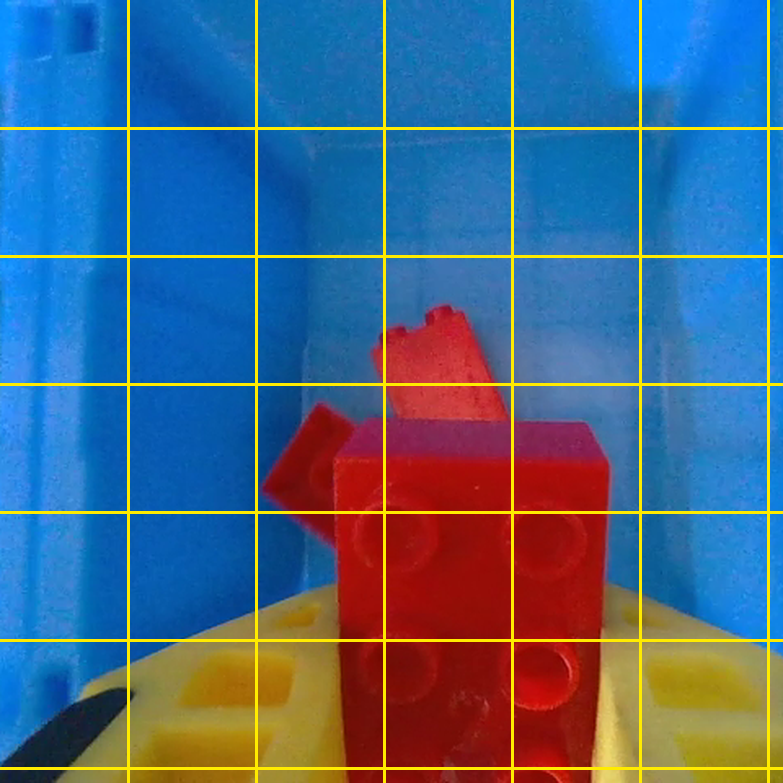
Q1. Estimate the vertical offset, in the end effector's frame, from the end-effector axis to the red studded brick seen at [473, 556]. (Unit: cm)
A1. 2.4 cm up

